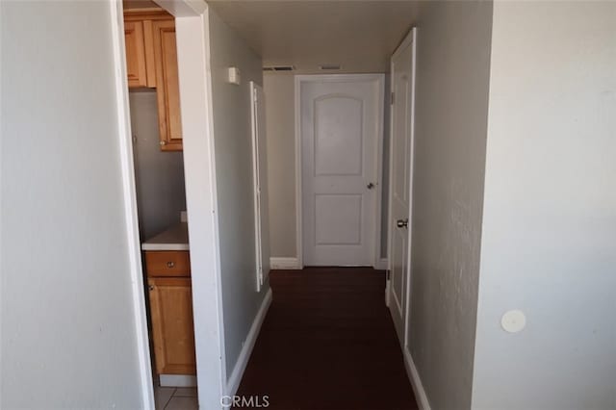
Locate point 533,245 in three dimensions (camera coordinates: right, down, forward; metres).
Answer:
(0.71, 0.13, 1.25)

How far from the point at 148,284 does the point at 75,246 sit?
1.49 meters

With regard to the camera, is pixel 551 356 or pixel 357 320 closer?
pixel 551 356

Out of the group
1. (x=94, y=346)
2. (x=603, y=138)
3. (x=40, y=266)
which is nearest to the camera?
(x=40, y=266)

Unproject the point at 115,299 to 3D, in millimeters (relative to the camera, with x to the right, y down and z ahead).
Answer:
(-527, 259, 1075)

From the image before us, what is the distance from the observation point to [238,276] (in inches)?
97.6

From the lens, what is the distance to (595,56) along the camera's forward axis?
1.16 m

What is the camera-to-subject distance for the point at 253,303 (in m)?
2.97

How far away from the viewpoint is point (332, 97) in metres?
4.32

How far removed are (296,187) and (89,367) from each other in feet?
11.5

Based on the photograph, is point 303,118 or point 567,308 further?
point 303,118

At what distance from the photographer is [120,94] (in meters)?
1.10

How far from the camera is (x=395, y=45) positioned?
2904mm

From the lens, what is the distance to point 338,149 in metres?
4.40

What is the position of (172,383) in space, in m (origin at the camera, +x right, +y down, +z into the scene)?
(-0.85, 1.12, 2.46)

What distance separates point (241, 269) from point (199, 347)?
1.96ft

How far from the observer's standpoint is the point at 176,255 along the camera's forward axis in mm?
2273

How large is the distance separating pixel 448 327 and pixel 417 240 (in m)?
0.70

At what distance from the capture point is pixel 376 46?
2.91 meters

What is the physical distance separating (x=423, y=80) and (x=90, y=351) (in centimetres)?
190

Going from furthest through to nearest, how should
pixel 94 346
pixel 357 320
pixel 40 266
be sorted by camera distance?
pixel 357 320, pixel 94 346, pixel 40 266

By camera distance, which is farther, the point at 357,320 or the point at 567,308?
the point at 357,320

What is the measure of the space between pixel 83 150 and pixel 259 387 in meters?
1.95
